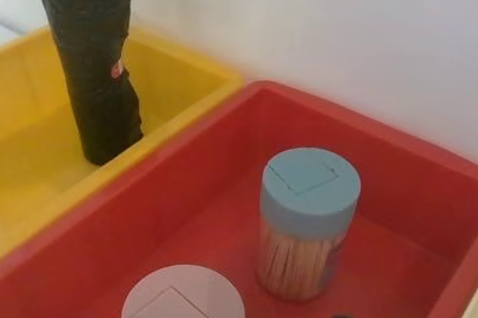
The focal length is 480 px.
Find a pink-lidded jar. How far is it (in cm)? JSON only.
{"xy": [184, 313], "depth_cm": 18.9}
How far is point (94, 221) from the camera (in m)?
0.26
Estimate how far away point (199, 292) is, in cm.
19.6
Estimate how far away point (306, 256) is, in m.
0.25
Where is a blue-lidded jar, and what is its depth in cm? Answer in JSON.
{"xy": [310, 188], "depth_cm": 23.8}
